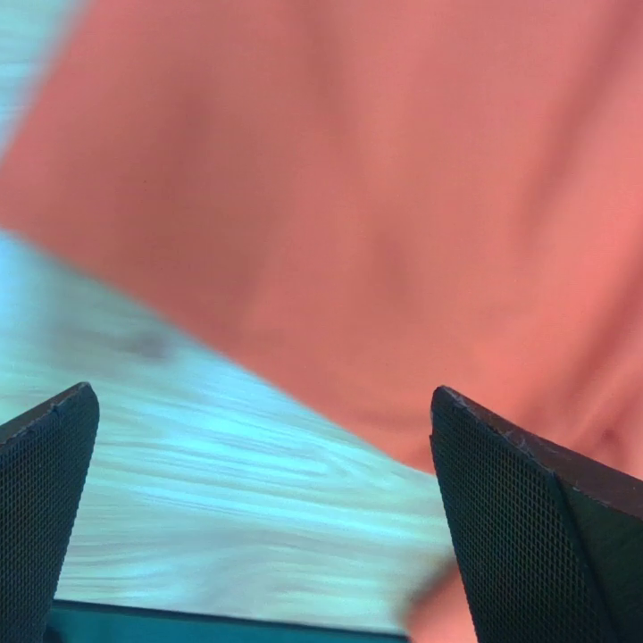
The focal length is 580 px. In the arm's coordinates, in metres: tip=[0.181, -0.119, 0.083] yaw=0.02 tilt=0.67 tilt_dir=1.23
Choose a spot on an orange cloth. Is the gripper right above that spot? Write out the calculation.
Orange cloth: at (477, 195)
Where the gripper would land: (208, 325)
Error right in the picture ≈ 0.113 m
Error up in the picture ≈ 0.050 m
Picture right, in the arm's axes = (cos(yaw), sin(yaw)) = (cos(0.02), sin(0.02)) = (1.000, 0.020)
Picture up, in the arm's axes = (-sin(yaw), cos(yaw)) = (-0.020, 1.000)
Move = error right · picture right + error up · picture up = 0.113 · (1.000, 0.020) + 0.050 · (-0.020, 1.000) = (0.112, 0.052) m
Goal = tip + move = (0.181, -0.119) + (0.112, 0.052) = (0.293, -0.067) m
Distance to move = √(0.112² + 0.052²) = 0.123 m
Lined up (within 0.02 m)? 0.123 ≥ 0.02, so no
